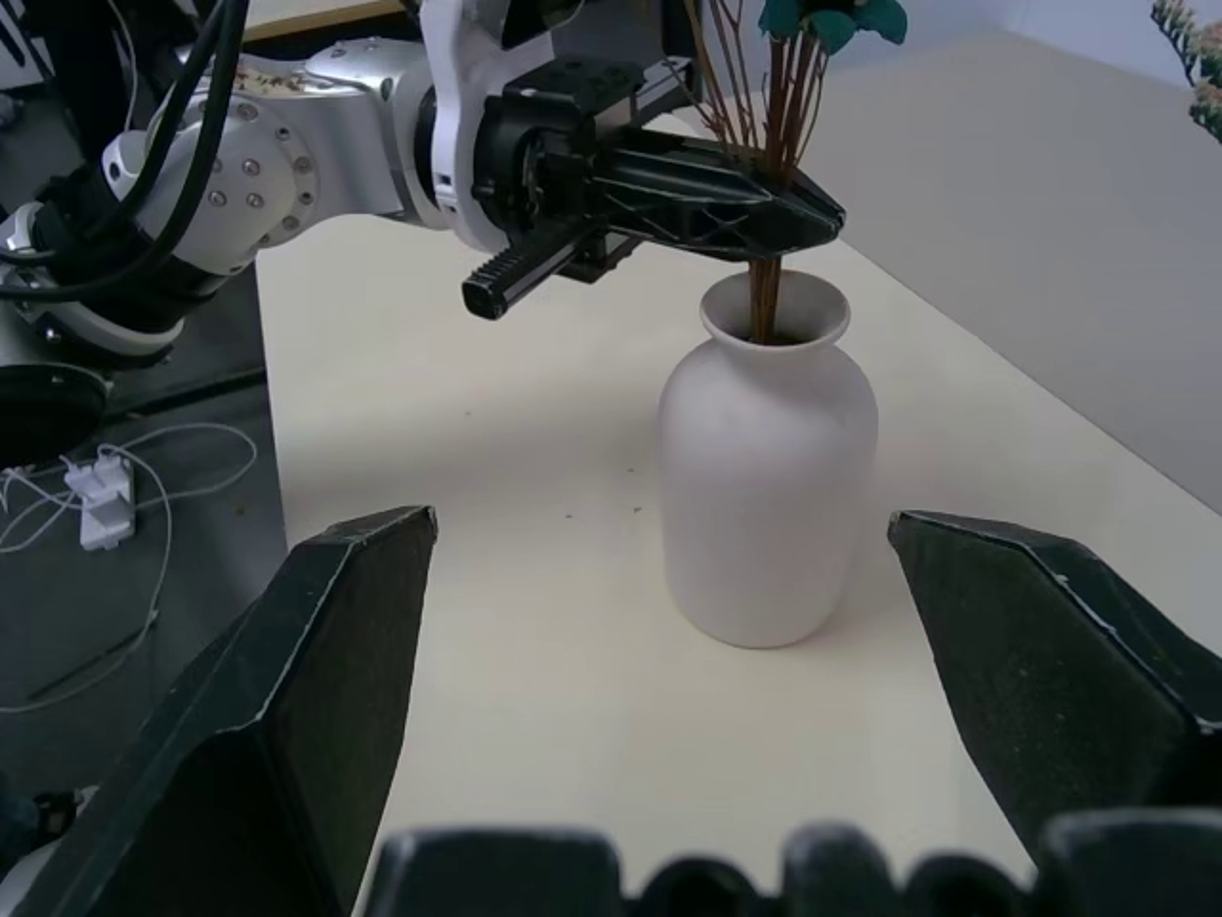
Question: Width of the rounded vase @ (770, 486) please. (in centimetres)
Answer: approximately 7.5 cm

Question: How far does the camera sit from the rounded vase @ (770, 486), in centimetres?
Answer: approximately 24.7 cm

